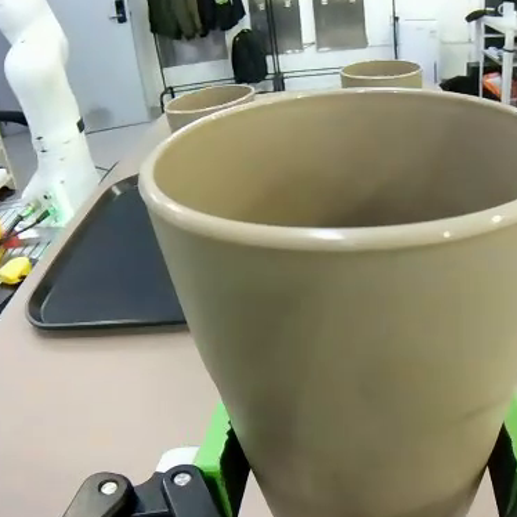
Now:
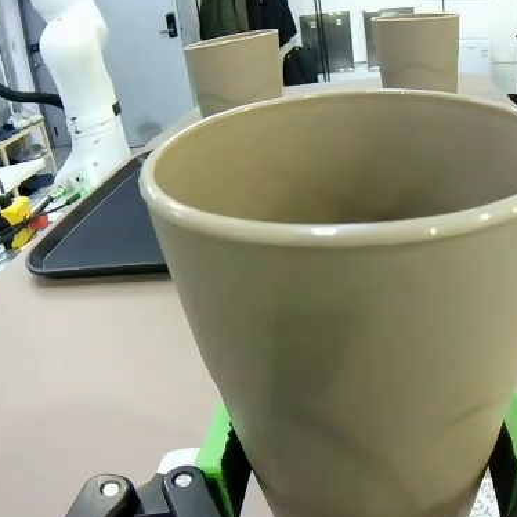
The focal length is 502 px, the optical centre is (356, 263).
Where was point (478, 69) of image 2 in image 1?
[427, 50]
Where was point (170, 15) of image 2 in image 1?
[119, 1]
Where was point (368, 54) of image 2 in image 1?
[317, 36]
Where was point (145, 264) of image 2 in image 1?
[146, 320]
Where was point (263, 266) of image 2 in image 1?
on the gripper
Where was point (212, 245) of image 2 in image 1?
on the gripper
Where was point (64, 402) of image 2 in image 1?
[99, 461]
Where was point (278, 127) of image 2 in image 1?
moved
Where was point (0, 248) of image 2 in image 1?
out of view
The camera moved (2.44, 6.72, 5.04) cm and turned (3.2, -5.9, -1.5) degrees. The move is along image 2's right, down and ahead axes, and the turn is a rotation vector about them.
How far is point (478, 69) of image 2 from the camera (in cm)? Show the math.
Same point in image 1: (427, 50)
Lens distortion: too large to triangulate
Estimated depth ≈ 378.6 cm
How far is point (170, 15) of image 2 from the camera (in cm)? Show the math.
Same point in image 1: (119, 1)
Lens distortion: too large to triangulate
Estimated depth ≈ 347.8 cm
